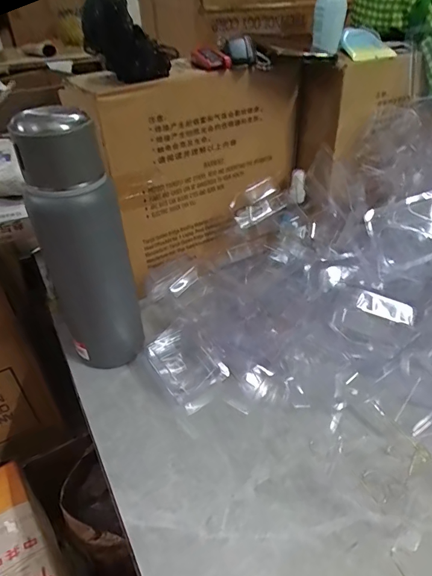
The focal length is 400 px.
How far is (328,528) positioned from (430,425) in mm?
144

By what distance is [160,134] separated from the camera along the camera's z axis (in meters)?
0.486

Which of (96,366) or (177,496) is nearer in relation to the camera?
(177,496)

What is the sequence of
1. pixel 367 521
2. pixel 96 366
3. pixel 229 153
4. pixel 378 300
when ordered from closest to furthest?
pixel 367 521 < pixel 378 300 < pixel 96 366 < pixel 229 153

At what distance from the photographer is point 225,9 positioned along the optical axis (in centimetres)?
68.2

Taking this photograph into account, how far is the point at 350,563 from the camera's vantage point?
0.307m

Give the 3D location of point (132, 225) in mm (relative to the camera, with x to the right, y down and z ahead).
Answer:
(-108, -81, 529)

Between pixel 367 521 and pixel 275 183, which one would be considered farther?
pixel 275 183

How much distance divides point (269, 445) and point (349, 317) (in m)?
0.164

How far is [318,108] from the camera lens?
54.6cm

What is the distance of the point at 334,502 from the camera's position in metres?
0.345

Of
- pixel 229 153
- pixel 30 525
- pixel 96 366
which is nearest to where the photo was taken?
pixel 96 366

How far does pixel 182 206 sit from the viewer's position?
1.830ft

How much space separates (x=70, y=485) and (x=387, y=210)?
2.092 feet

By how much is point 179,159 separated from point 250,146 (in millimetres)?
106

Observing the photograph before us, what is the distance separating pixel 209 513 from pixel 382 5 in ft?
2.138

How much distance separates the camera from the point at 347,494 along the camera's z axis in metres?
0.349

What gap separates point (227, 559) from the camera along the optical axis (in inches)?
12.48

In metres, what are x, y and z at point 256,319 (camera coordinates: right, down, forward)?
(0.050, 0.038, 0.491)

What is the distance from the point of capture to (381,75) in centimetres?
52.1

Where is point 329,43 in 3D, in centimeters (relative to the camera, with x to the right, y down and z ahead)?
(14.8, -31.8, 53.5)

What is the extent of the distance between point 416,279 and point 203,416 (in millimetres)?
278

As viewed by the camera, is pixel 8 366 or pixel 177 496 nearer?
pixel 177 496
